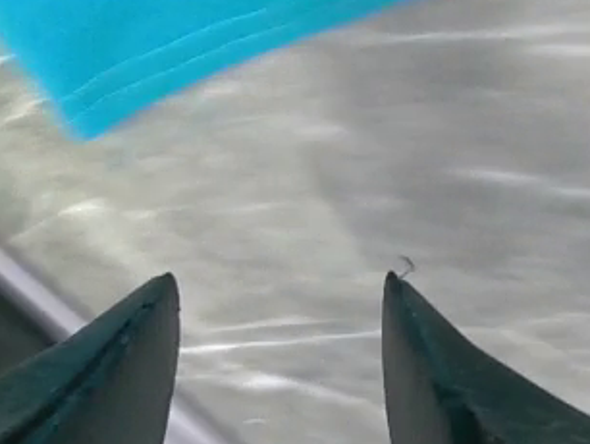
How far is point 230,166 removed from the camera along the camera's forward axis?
0.212 m

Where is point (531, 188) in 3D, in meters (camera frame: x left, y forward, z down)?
(-0.067, 0.214, -0.010)

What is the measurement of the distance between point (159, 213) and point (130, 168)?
0.020 meters

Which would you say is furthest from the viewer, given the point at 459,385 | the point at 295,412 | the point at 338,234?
the point at 295,412

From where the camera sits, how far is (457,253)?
23.7 centimetres

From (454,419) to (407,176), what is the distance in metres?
0.136

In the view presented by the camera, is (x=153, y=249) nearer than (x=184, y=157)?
No

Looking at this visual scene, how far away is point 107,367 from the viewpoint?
0.328ft

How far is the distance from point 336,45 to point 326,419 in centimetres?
19.1

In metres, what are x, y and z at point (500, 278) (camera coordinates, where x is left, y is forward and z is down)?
(-0.067, 0.246, 0.018)

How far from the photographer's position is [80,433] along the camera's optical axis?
89 mm

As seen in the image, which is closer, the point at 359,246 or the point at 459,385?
the point at 459,385

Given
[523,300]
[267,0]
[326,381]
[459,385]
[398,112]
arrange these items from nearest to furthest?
1. [459,385]
2. [267,0]
3. [398,112]
4. [523,300]
5. [326,381]

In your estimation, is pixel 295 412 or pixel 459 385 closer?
pixel 459 385

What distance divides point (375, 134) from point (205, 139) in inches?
1.79

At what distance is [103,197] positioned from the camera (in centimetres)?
22.3

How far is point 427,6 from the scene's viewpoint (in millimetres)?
170

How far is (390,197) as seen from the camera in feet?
0.718

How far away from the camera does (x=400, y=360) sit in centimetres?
12.1

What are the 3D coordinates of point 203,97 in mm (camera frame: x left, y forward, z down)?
(23, 193, -32)

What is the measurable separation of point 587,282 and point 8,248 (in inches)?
7.35

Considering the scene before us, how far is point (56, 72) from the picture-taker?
188mm

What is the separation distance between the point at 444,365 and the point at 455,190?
0.124 meters
